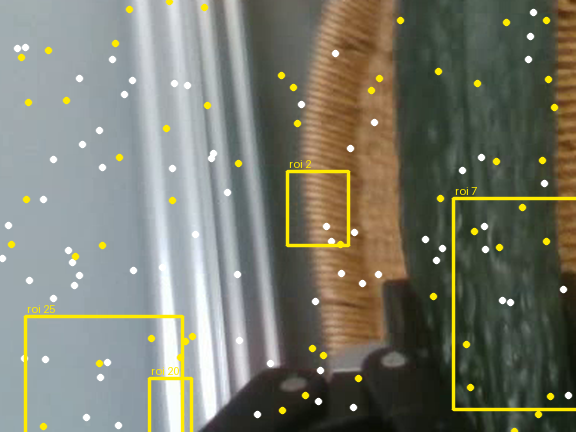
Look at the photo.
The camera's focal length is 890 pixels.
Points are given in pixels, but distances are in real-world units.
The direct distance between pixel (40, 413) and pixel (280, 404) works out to 40.2 cm.
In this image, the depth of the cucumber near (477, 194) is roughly 15.1 cm.
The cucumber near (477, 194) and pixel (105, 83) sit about 48.5 cm from each other.
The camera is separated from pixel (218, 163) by 58.7 cm.
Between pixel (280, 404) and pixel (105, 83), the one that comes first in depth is pixel (280, 404).
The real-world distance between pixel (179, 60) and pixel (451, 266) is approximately 48.0 cm.
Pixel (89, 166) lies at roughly 57.2 cm from the camera.
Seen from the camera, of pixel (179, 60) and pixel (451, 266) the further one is pixel (179, 60).
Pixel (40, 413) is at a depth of 50.2 cm.
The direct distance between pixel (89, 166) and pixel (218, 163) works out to 8.1 cm.
